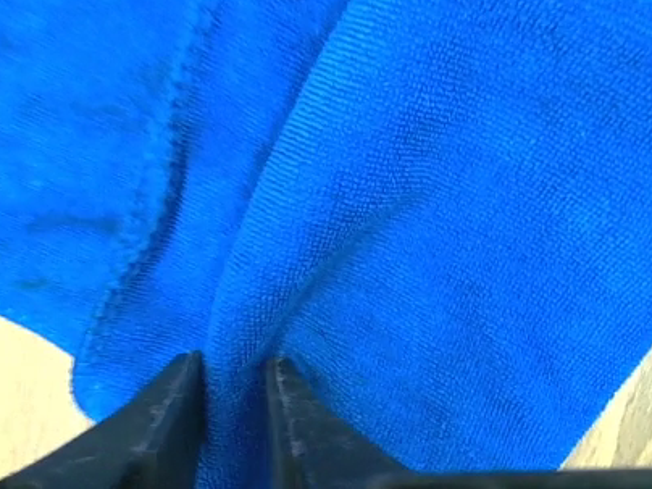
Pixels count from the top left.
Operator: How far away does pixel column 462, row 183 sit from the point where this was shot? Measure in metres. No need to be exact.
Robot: Roughly 0.14 metres from the viewpoint.
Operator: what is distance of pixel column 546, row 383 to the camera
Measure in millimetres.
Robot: Somewhere near 154 millimetres.
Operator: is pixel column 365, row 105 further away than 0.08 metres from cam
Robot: yes
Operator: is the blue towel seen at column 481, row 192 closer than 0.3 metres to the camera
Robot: yes
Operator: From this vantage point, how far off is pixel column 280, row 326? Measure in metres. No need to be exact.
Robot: Around 0.14 metres.
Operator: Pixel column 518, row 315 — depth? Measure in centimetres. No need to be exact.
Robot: Maybe 15 centimetres.
